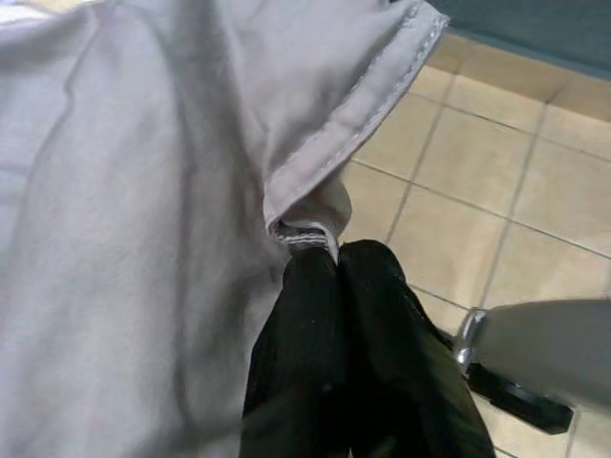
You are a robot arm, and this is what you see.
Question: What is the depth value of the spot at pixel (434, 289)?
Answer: 74.2 centimetres or so.

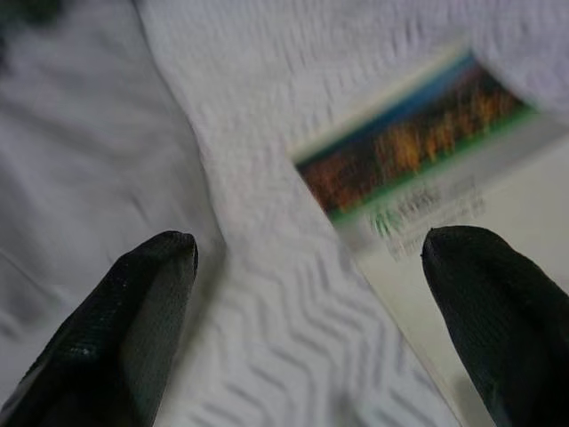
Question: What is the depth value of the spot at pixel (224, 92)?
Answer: 43.7 centimetres or so.

